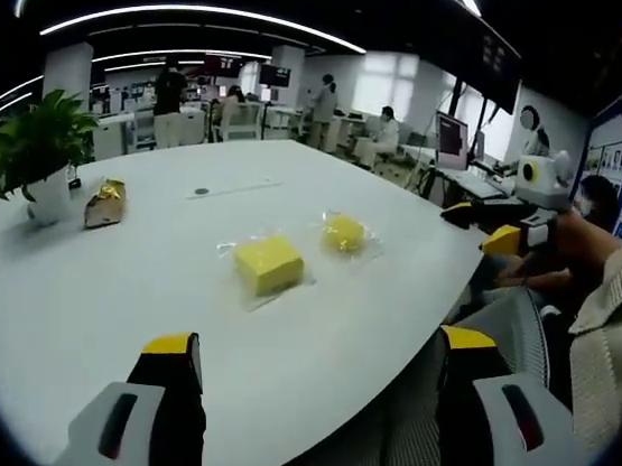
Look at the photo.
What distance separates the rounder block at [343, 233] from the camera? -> 450 millimeters
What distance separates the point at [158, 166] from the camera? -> 729 millimeters
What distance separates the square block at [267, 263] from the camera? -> 337 millimeters
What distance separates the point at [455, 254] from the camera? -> 513 millimeters
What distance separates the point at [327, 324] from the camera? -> 310 millimeters
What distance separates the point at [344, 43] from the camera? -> 4136 millimeters
